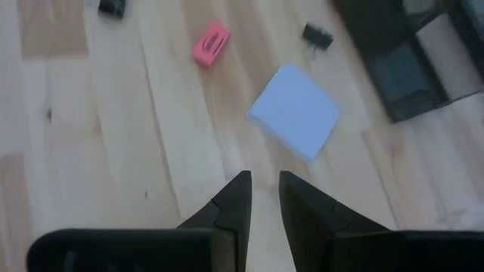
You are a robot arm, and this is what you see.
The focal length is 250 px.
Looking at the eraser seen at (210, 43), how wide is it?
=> The breadth of the eraser seen at (210, 43) is about 2.2 centimetres.
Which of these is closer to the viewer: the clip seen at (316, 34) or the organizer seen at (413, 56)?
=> Of the organizer seen at (413, 56) and the clip seen at (316, 34), the one nearer the lens is the clip.
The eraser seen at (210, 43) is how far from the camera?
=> From where the picture was taken, the eraser seen at (210, 43) is about 23.4 centimetres away.
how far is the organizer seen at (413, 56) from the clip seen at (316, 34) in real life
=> Measured in 3D, the distance from the clip seen at (316, 34) to the organizer seen at (413, 56) is 15.0 centimetres.
